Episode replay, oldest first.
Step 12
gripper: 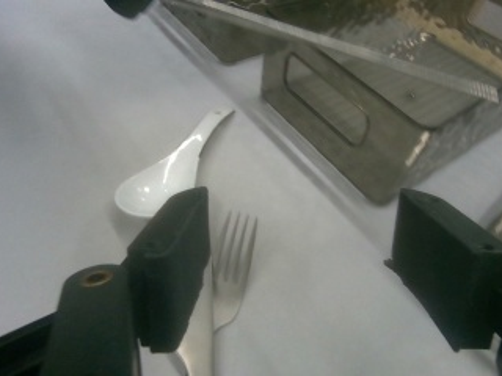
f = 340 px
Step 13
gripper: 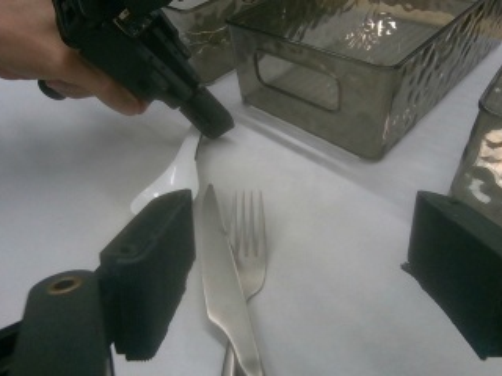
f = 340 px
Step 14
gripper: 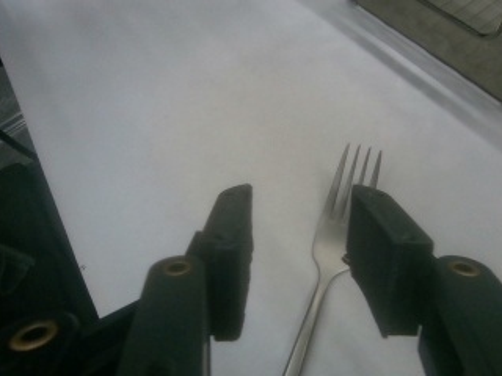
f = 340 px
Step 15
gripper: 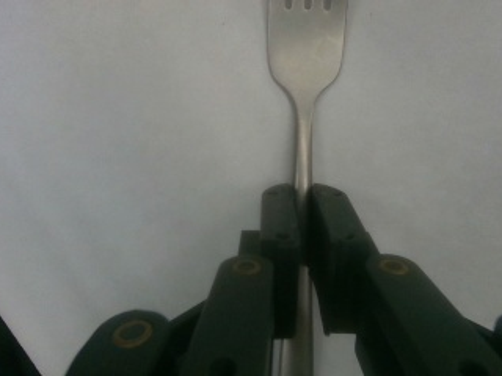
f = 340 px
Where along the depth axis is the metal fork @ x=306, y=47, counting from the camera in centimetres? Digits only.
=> 8.7
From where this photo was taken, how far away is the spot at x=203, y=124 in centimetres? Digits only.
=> 10.9
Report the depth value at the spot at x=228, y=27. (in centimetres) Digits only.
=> 10.6
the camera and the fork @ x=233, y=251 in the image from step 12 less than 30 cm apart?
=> Yes
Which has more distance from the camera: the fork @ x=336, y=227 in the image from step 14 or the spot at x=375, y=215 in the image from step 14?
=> fork @ x=336, y=227 in the image from step 14
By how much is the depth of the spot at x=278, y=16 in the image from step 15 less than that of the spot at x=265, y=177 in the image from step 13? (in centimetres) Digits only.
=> 16.8
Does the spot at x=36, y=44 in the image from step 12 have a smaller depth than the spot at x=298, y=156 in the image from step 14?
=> No
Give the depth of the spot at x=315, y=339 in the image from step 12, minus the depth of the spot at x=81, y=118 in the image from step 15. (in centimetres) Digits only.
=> 7.0
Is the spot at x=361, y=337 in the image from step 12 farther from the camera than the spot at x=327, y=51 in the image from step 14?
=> No
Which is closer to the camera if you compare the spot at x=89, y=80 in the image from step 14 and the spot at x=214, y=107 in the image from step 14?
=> spot at x=214, y=107 in the image from step 14
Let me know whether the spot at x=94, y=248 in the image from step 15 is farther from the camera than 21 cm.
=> No
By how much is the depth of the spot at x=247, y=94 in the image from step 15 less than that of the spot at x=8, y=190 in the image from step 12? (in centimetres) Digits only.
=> 12.2
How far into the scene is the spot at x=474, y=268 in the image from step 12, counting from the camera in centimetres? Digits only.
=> 6.5
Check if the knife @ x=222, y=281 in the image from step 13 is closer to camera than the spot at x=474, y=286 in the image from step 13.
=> No
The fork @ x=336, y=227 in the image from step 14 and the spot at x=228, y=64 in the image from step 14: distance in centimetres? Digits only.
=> 14.2
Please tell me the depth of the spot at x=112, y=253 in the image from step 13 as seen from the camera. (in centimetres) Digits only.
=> 7.0
